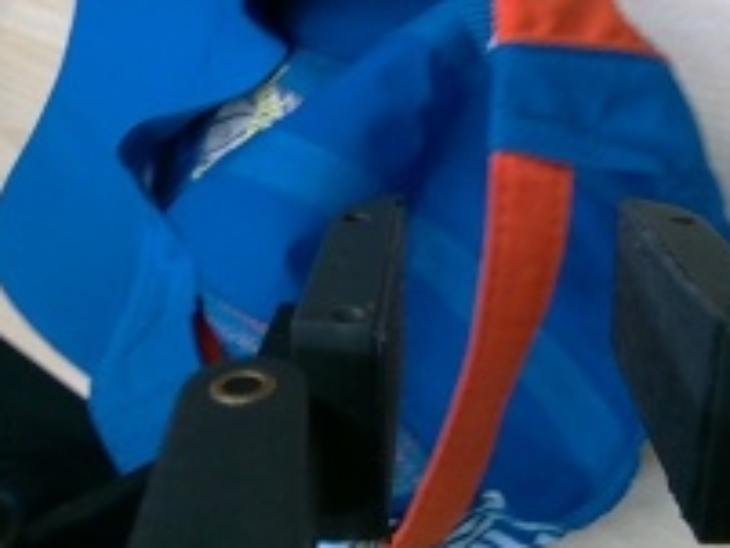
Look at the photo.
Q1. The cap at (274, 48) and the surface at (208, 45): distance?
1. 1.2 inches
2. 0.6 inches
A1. 1

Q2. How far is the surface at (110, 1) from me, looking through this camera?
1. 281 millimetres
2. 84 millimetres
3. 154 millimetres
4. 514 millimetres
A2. 1

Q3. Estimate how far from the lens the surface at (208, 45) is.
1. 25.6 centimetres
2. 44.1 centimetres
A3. 1

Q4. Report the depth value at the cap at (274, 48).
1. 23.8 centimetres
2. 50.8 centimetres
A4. 1

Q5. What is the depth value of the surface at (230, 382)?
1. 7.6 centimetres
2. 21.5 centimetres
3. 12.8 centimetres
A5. 1

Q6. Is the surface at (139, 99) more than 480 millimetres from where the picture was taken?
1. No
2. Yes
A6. 1

